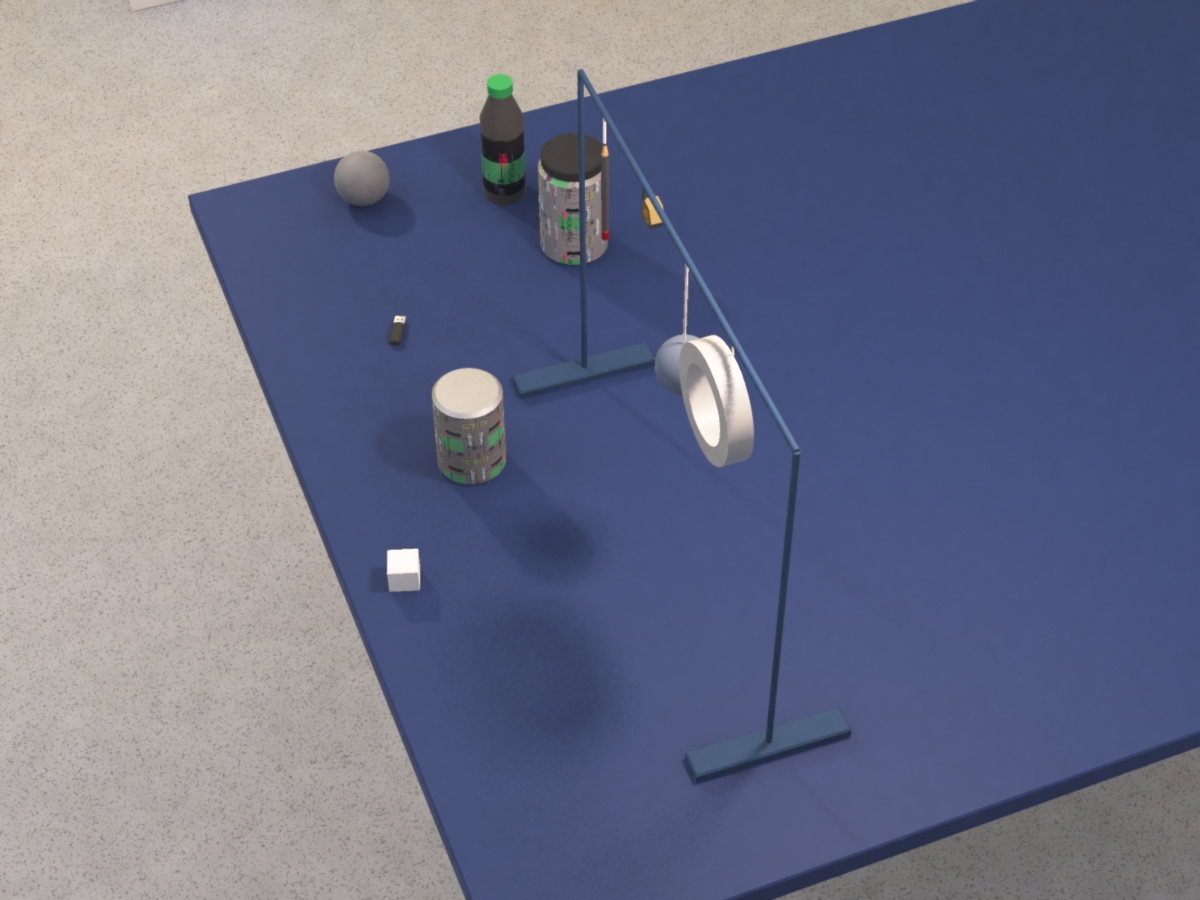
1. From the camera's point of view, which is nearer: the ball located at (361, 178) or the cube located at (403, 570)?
The cube
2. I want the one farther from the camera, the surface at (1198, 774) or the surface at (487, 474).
The surface at (1198, 774)
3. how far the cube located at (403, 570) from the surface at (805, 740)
1.4 feet
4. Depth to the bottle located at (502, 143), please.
8.1 feet
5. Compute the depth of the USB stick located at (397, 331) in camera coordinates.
7.8 feet
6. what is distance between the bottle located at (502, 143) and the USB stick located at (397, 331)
0.9 feet
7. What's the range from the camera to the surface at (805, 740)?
6.5 feet
